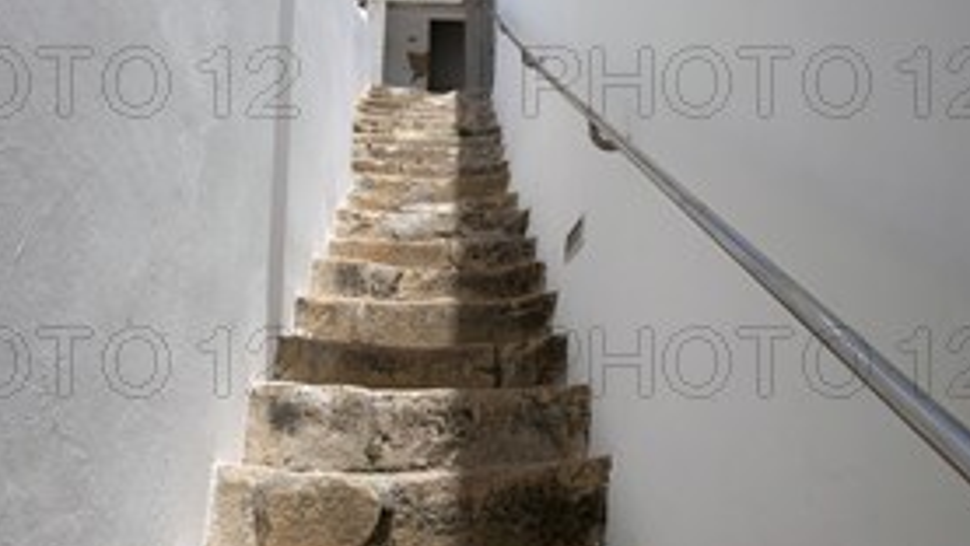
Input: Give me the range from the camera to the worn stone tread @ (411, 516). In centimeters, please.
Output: Looks like 311.5 cm.
